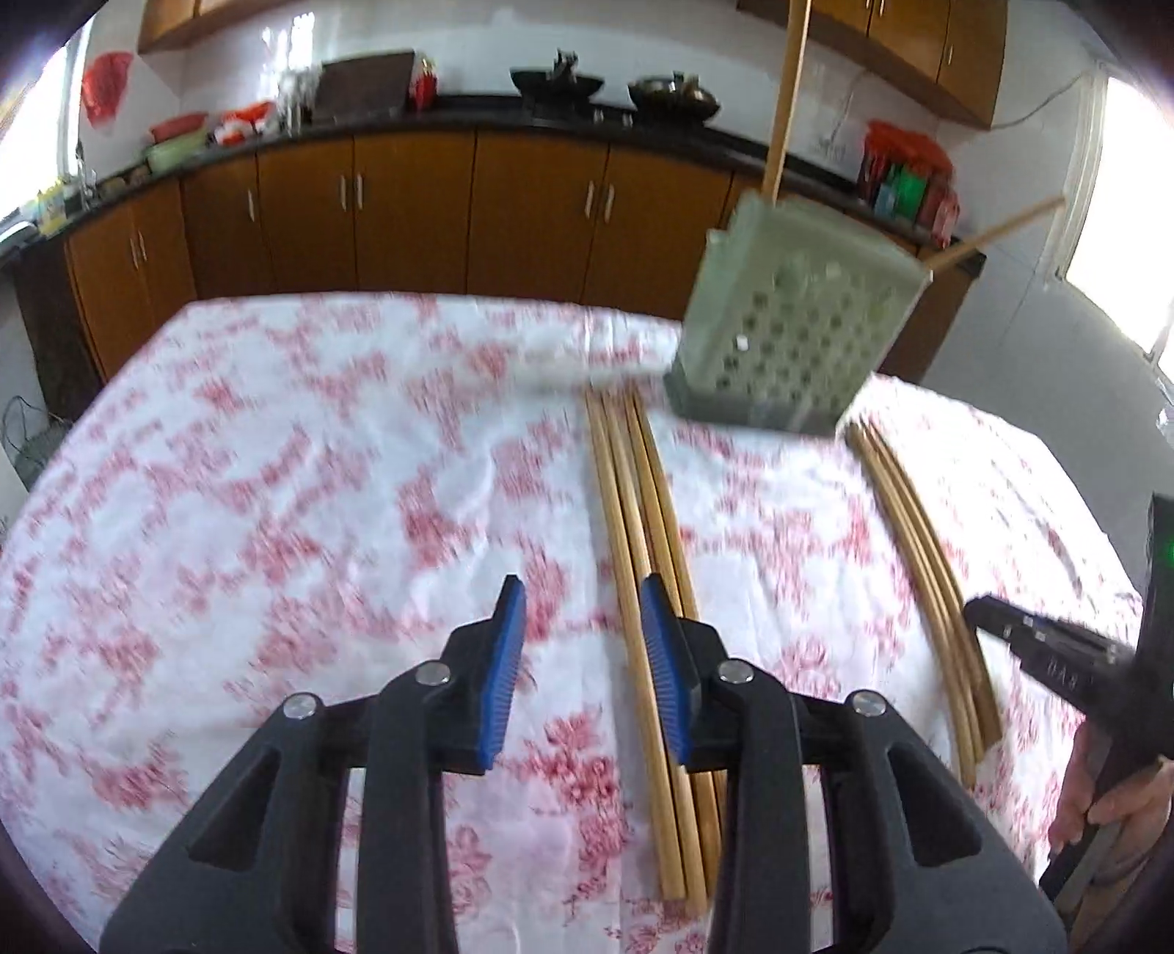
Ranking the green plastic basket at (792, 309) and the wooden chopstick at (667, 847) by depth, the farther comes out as the green plastic basket.
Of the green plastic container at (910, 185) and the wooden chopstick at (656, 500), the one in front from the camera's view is the wooden chopstick.
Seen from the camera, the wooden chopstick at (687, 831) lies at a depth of 4in.
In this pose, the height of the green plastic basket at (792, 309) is 6in.
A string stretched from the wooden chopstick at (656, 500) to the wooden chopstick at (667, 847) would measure 6in.
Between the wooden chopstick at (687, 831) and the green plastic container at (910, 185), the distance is 88in.
